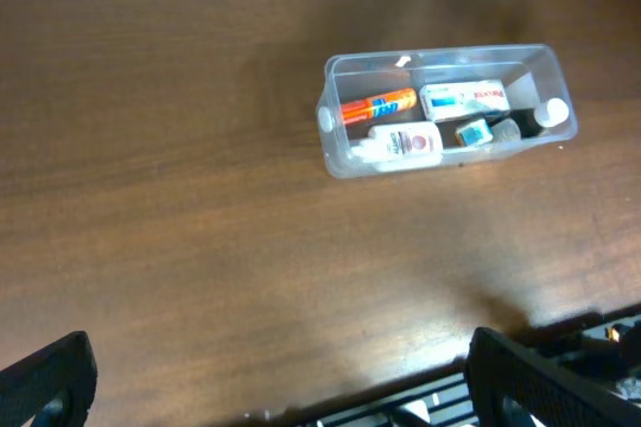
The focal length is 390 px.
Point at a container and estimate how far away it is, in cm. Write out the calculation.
Pixel: (363, 75)
Edges: (316, 119), (566, 89)
Size in the image = √((566 - 316)² + (119 - 89)²) = 252 px
Real size ≈ 32.2 cm
Distance from the camera = focal length × real size / size in the image = 390 × 32.2 / 252 = 49.8 cm
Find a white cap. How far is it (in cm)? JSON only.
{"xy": [551, 112], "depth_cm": 46.0}
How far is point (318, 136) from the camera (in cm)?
52.6
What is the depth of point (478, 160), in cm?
55.9
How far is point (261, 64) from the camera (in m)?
0.53
